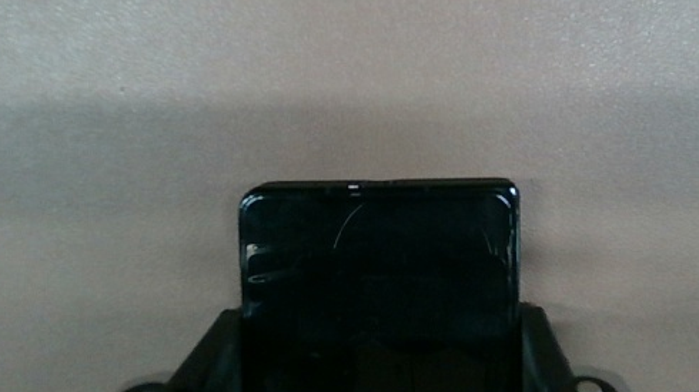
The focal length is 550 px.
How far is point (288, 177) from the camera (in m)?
0.14
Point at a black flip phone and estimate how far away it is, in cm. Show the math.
Pixel: (381, 284)
Opposite edges: (245, 318), (519, 316)
Size in the image = √((519 - 245)² + (318 - 316)²) = 274 px
True size ≈ 6.7 cm
Depth = focal length × true size / size in the image = 550 × 6.7 / 274 = 13.4 cm
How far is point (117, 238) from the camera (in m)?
0.14
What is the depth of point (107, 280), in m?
0.14
